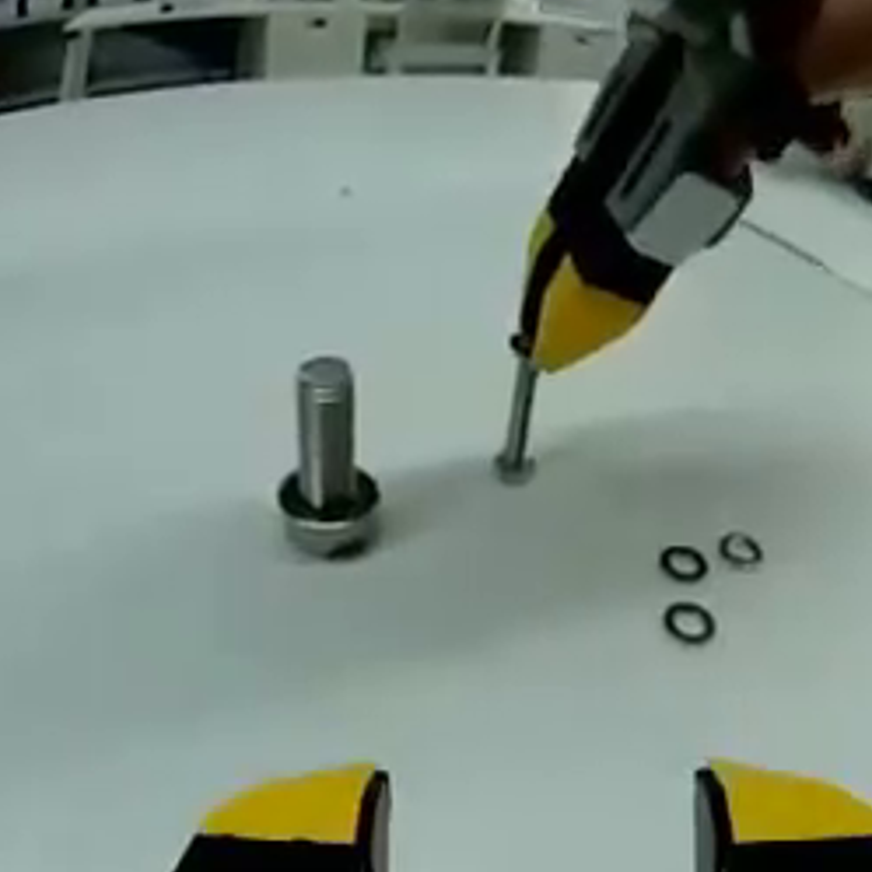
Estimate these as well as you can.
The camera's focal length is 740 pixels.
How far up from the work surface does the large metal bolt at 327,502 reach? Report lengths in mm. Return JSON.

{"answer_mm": 66}

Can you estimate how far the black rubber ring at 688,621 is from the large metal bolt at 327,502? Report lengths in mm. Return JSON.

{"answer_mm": 131}

